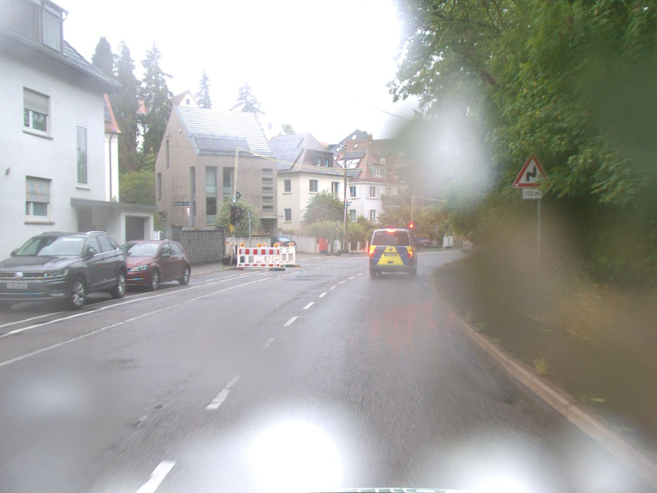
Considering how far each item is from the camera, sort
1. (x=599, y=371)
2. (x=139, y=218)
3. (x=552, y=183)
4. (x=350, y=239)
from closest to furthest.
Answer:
(x=599, y=371)
(x=552, y=183)
(x=139, y=218)
(x=350, y=239)

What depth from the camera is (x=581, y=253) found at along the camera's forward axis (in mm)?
16697

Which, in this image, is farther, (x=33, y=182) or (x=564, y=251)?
(x=33, y=182)

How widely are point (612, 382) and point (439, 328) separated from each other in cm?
537

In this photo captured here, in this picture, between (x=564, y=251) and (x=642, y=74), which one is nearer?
(x=642, y=74)

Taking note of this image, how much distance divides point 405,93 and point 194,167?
39969 mm

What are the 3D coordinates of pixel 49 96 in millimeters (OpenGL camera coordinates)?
(-10224, 5252, -24773)

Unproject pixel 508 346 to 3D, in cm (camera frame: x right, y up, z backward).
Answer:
(246, -130, -896)

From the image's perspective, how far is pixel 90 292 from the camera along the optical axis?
15433mm

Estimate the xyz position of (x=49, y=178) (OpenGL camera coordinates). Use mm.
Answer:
(-10222, 2355, -24756)

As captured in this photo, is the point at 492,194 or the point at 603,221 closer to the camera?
the point at 603,221

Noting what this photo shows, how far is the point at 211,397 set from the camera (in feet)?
21.8

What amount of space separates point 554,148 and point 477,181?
428cm

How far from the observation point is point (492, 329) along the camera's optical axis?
10687mm

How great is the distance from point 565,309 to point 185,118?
181 ft

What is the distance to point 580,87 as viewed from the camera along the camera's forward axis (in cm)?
1108

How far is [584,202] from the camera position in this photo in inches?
634

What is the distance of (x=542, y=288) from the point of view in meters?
13.5

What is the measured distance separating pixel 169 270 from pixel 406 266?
9624 millimetres

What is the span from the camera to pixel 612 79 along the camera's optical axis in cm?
1102

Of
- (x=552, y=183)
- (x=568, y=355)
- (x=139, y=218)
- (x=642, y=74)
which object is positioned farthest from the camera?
(x=139, y=218)

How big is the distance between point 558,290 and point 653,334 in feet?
16.2

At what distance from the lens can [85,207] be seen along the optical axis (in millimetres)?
27380
